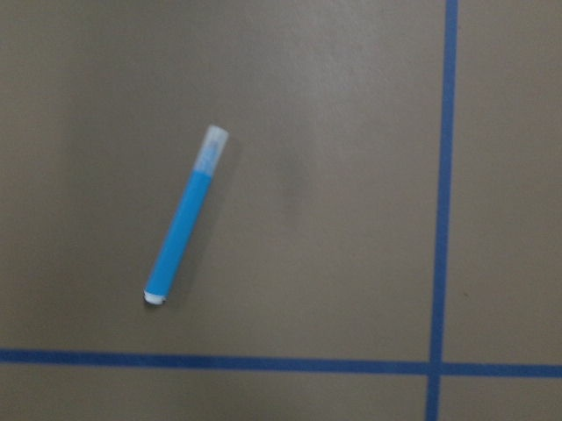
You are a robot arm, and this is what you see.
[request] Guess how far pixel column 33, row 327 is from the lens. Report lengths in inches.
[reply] Around 11.0 inches.
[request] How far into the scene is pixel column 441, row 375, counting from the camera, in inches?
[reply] Around 11.8 inches.
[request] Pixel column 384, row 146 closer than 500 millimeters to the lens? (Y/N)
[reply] Y.
